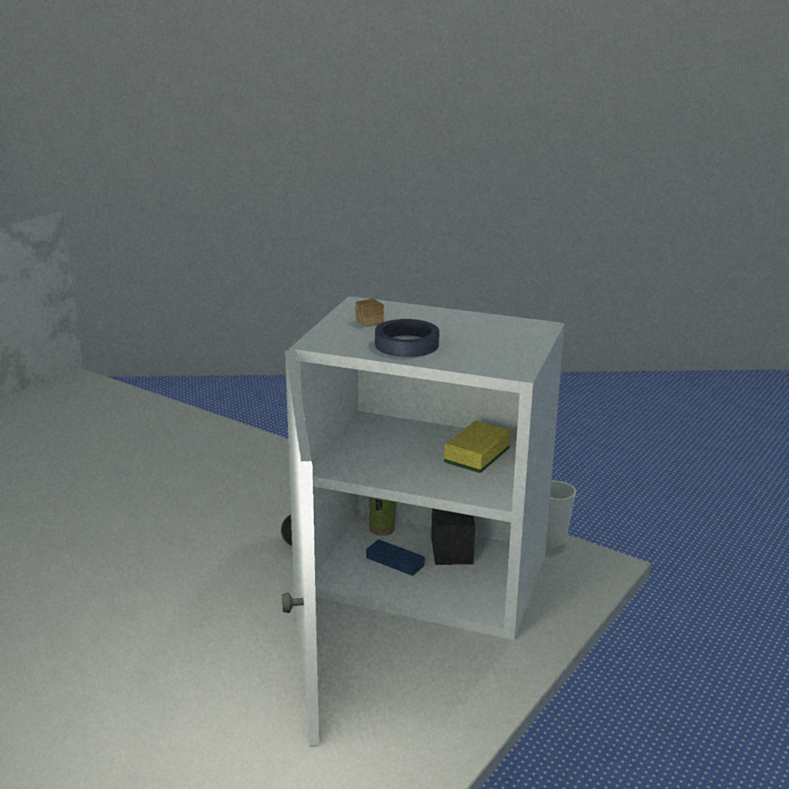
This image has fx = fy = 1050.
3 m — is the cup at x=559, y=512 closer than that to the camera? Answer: yes
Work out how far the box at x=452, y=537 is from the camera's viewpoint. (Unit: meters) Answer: About 1.81 m from the camera.
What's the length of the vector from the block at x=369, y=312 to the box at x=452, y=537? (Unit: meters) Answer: They're about 0.43 m apart.
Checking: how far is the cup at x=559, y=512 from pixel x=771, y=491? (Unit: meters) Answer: Best guess: 1.86 m.
